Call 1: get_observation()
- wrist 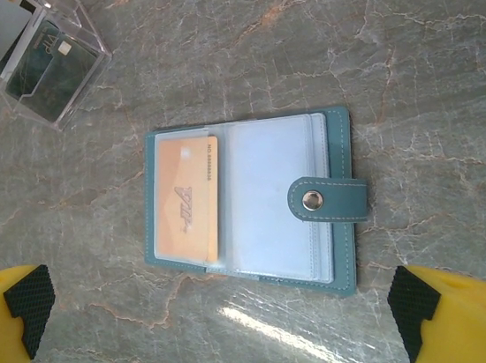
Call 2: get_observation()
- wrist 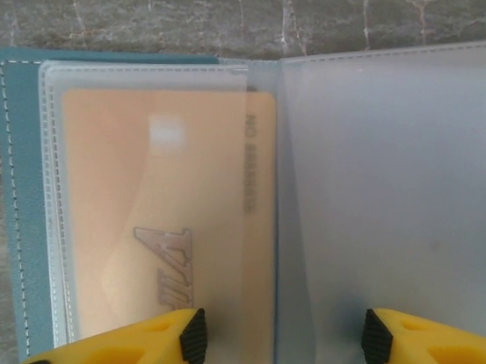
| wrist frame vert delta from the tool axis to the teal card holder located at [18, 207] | Up 26 mm. |
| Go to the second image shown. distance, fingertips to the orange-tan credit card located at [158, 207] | 47 mm. |
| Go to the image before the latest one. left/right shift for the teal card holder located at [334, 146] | Right 66 mm. |
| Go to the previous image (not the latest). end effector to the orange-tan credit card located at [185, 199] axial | 139 mm. |
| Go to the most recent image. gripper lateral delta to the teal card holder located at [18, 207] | Left 78 mm. |
